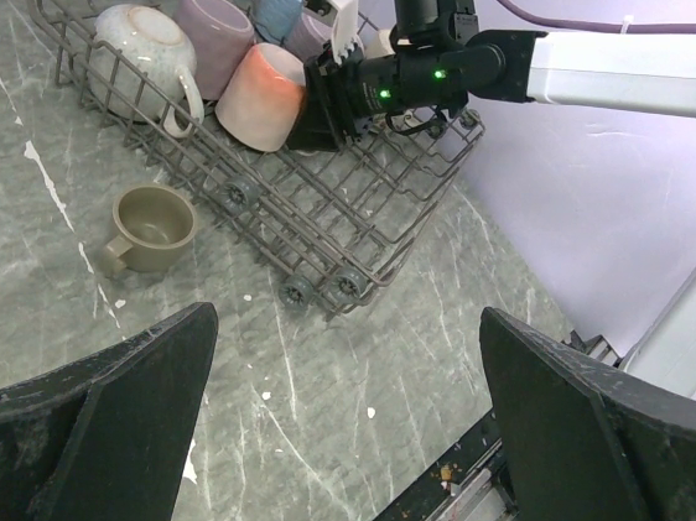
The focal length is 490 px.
Could you estimate how far the olive-brown mug @ (151, 228) is from the camera?
A) 0.43 m B) 0.28 m
=> A
Could you estimate how far point (585, 389) is from the camera?
A) 0.09 m B) 0.05 m
=> A
Could you estimate how far point (528, 441) is from the camera?
A) 0.40 m B) 0.06 m C) 0.11 m D) 0.21 m
=> C
